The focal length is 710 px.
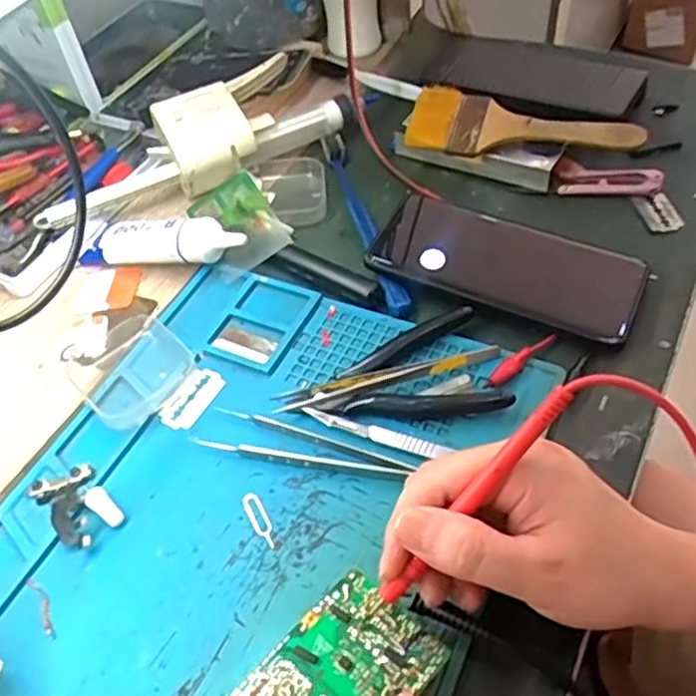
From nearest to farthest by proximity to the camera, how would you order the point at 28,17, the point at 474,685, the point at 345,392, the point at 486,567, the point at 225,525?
the point at 486,567, the point at 474,685, the point at 225,525, the point at 345,392, the point at 28,17

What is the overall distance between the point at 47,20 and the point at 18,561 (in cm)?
41.5

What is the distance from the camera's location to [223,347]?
43.9 cm

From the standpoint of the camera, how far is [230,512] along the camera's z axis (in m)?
0.367

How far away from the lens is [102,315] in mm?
471

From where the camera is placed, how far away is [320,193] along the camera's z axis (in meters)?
0.525

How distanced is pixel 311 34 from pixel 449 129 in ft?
0.730

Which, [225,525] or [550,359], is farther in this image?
[550,359]

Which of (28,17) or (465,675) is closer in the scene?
(465,675)

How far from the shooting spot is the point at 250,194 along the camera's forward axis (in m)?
0.502

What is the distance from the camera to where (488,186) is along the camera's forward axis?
522 mm

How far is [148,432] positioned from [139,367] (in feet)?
0.160

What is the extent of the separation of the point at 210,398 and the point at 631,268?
0.883ft

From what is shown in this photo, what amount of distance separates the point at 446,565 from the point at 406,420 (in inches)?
5.03

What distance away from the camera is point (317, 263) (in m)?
0.465

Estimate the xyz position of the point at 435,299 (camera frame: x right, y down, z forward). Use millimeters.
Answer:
(54, -30, 441)

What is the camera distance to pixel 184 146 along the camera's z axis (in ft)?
1.663

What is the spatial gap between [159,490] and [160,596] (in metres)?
0.059

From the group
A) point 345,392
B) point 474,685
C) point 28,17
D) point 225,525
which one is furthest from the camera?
point 28,17

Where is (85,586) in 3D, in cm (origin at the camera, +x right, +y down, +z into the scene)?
(-12.8, 11.7, 34.6)

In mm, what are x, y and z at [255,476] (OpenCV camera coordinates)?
(-49, 69, 379)

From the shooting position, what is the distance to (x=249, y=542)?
0.355 metres

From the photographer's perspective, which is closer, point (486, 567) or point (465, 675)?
point (486, 567)
